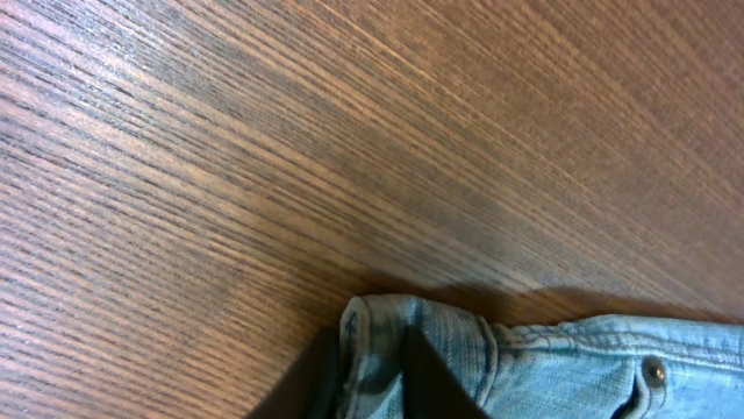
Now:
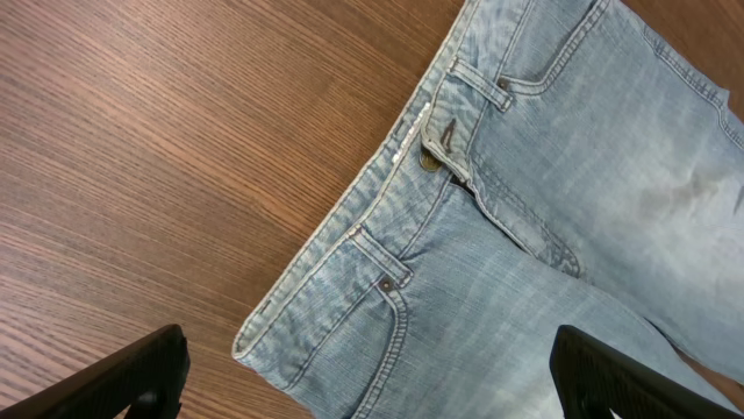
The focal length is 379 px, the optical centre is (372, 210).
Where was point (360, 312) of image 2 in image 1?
out of view
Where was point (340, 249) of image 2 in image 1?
out of view
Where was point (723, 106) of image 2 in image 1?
out of view
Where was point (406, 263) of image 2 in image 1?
out of view
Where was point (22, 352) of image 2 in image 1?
out of view
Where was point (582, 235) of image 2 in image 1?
out of view
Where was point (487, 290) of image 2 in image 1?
out of view
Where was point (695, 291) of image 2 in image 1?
out of view
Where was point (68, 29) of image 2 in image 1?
out of view
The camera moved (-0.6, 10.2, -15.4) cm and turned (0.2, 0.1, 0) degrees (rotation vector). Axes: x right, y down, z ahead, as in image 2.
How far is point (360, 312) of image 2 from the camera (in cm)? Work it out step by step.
Match in image 1: out of view, so can't triangulate
Estimated depth ≈ 24.9 cm
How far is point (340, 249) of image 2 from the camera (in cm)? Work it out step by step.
Match in image 1: out of view, so can't triangulate
Estimated depth ≈ 24.2 cm
